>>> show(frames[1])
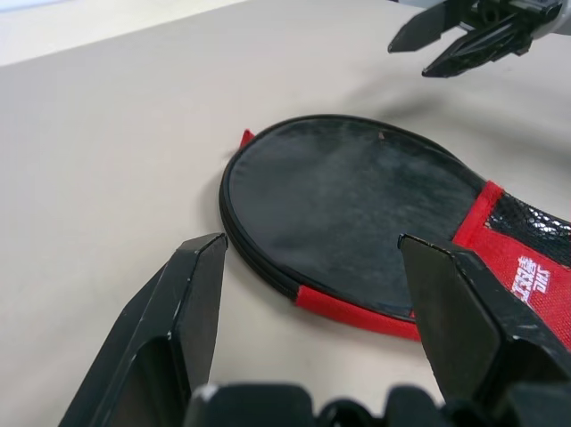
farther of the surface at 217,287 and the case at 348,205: The case at 348,205.
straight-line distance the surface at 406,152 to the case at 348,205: 81 millimeters.
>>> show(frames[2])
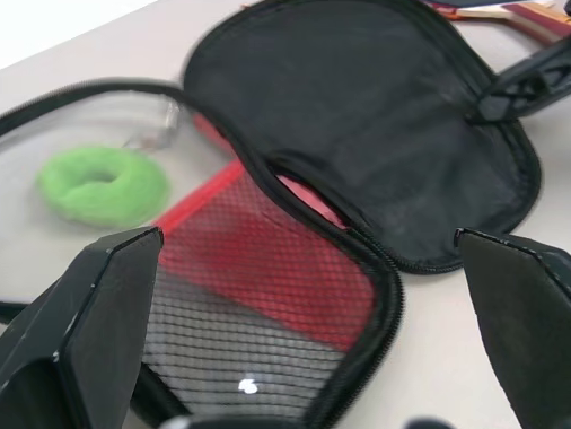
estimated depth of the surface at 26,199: 250 millimeters.
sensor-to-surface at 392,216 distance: 237 millimeters.
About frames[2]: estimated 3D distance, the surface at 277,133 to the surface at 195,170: 57 millimeters.
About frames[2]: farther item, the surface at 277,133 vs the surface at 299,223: The surface at 277,133.
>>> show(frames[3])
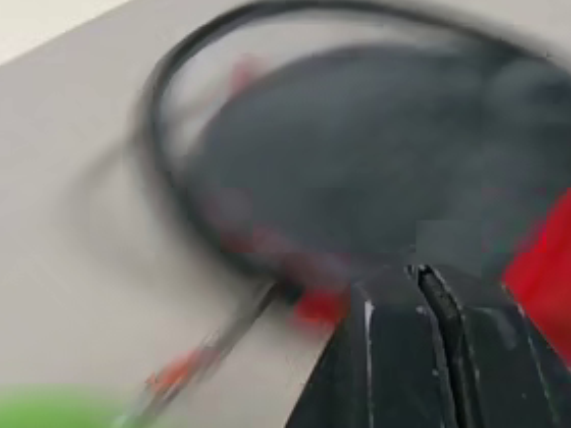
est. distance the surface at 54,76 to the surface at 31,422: 230 millimeters.
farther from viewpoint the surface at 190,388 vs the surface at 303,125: The surface at 303,125.
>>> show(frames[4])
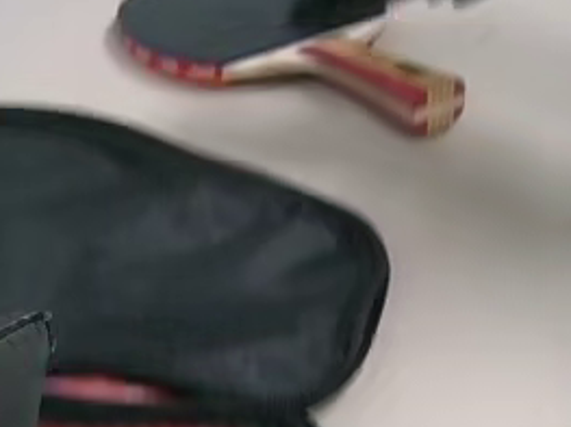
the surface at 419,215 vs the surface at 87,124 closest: The surface at 419,215.
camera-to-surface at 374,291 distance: 307 millimeters.
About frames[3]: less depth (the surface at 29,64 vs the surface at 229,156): The surface at 229,156.
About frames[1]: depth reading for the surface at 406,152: 271 millimeters.
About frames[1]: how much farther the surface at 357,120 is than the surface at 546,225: 73 millimeters.
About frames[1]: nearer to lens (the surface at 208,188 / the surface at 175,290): The surface at 175,290.
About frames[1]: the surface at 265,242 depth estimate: 198 millimeters.
